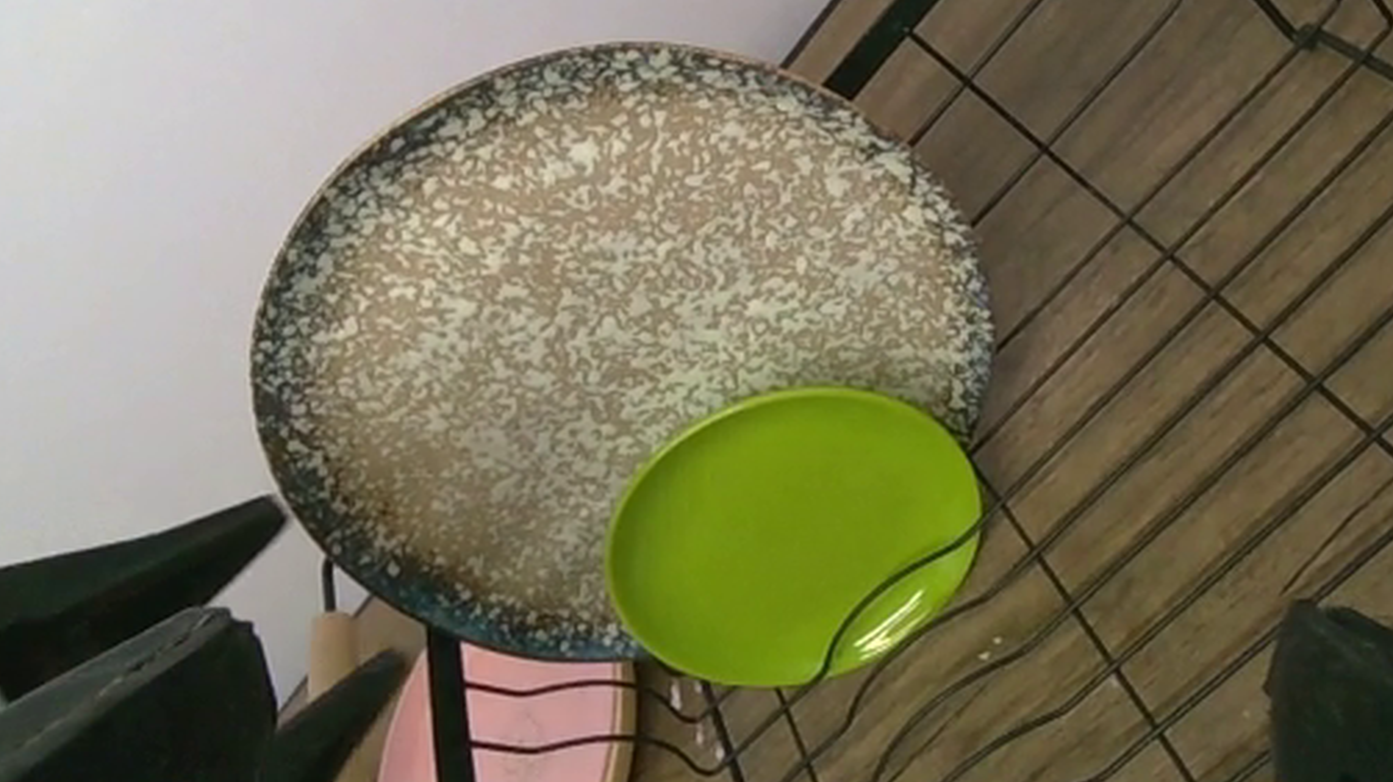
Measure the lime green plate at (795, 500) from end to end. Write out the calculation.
Actual size ≈ 14.8 cm
Opposite edges: (609, 537), (975, 537)
Apparent size = 975 - 609 = 366 px
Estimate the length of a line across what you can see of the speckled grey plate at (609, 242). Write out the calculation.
Actual size ≈ 26.2 cm
Opposite edges: (306, 528), (893, 139)
Apparent size = √((893 - 306)² + (528 - 139)²) = 704 px
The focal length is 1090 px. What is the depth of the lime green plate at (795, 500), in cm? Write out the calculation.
Distance = focal length · actual size / apparent size = 1090 · 14.8 / 366 = 44.1 cm
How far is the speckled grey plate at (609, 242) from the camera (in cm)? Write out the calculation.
Distance = focal length · actual size / apparent size = 1090 · 26.2 / 704 = 40.6 cm
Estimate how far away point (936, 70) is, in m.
0.594
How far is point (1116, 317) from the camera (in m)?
0.449
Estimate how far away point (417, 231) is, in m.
0.371
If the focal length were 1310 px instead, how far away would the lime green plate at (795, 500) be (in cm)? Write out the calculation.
Distance = focal length · actual size / apparent size = 1310 · 14.8 / 366 = 53.0 cm
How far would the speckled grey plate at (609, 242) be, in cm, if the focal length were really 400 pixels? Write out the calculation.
Distance = focal length · actual size / apparent size = 400 · 26.2 / 704 = 14.9 cm
